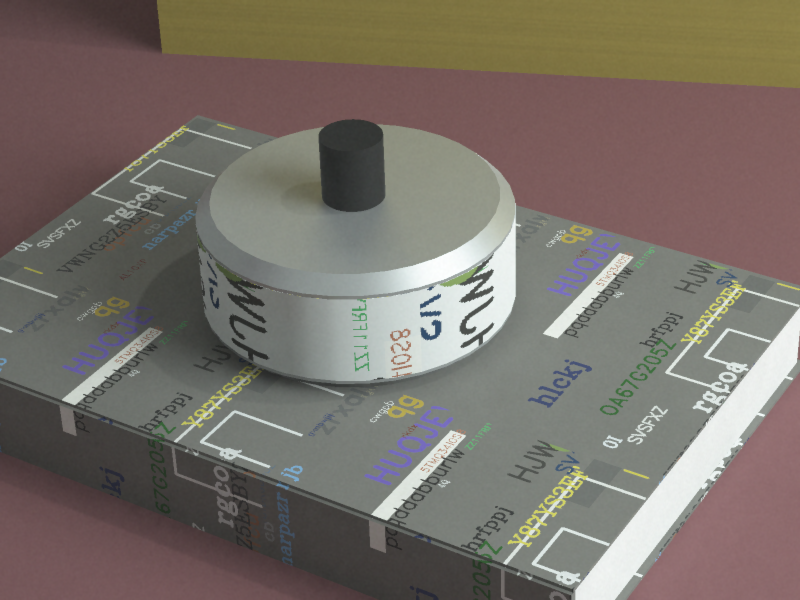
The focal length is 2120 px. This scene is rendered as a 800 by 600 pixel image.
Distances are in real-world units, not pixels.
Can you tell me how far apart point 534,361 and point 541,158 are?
0.153m

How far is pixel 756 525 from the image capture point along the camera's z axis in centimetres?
53.8

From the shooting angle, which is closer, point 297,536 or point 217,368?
point 297,536

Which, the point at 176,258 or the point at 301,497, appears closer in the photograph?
the point at 301,497

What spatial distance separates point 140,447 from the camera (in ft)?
1.769

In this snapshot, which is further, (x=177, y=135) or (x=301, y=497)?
(x=177, y=135)

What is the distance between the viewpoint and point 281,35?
754mm

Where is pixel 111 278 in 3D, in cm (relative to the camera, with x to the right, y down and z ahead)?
(-8.1, -0.6, 59.6)

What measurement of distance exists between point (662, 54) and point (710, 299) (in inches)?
6.91

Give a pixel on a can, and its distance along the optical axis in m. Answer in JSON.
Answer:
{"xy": [359, 267], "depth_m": 0.532}

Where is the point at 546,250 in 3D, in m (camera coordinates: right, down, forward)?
(0.041, -0.014, 0.601)

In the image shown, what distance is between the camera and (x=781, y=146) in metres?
0.697

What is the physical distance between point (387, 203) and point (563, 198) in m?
0.129

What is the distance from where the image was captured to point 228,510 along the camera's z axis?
533 millimetres

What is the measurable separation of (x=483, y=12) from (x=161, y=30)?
4.62 inches

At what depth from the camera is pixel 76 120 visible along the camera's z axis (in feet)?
2.383

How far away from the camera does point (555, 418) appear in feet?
1.758

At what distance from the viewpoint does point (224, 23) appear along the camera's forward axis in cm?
75.5
